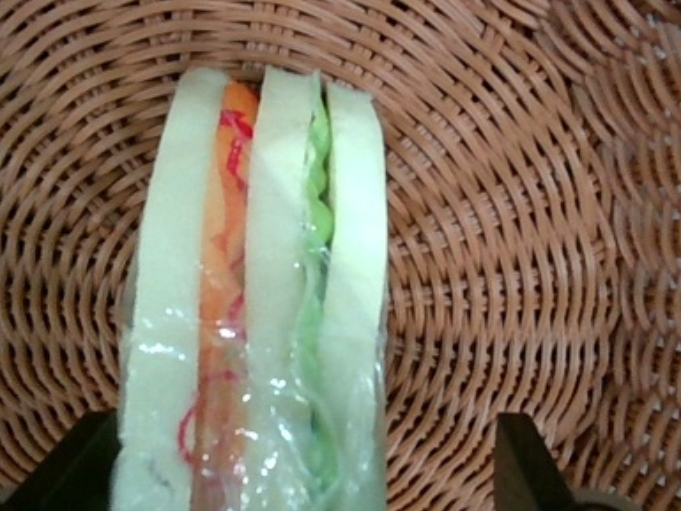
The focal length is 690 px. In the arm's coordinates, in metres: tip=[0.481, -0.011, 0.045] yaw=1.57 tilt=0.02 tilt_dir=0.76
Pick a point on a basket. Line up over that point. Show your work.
Basket: pixel (623, 129)
Going straight down, the gripper lands at: (312, 428)
Offset right in the image: about 0.079 m
Offset up in the image: about 0.068 m
Image right, in the arm's axes = (cos(yaw), sin(yaw)) = (cos(1.57), sin(1.57)) = (0.001, 1.000)
Image up, in the arm's axes = (-sin(yaw), cos(yaw)) = (-1.000, 0.001)
Move = offset right * image right + offset up * image up = 0.079 * (0.001, 1.000) + 0.068 * (-1.000, 0.001) = (-0.068, 0.079) m
Goal = tip + move = (0.481, -0.011) + (-0.068, 0.079) = (0.413, 0.068) m
Length of the move = sqrt((-0.068)^2 + 0.079^2) = 0.104 m
Lined up to begin with (within 0.02 m)? 0.104 >= 0.02, so no
